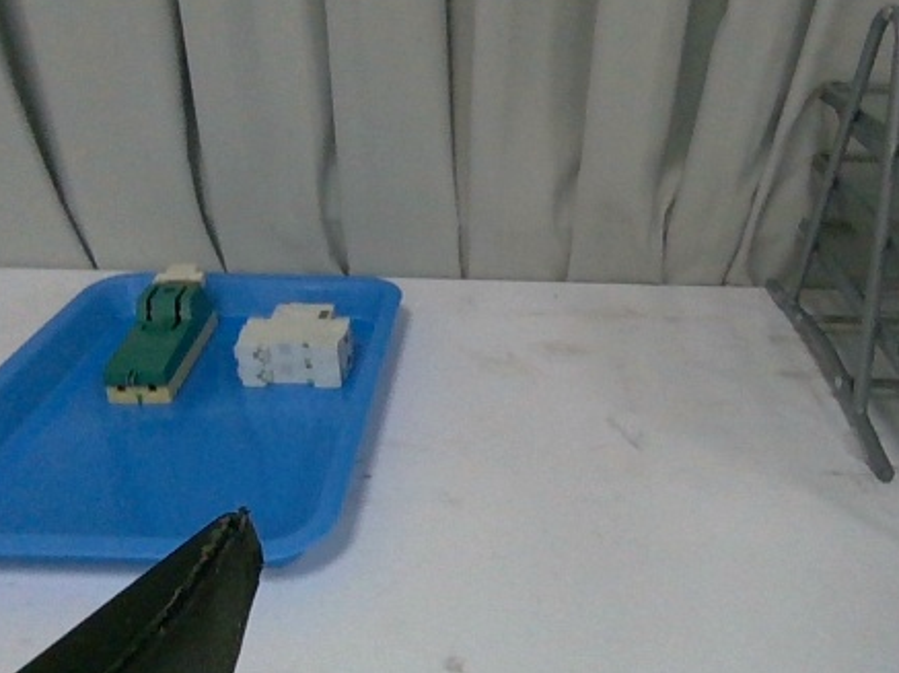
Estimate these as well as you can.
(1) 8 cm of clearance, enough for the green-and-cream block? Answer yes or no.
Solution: yes
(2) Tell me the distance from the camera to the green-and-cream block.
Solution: roughly 60.8 cm
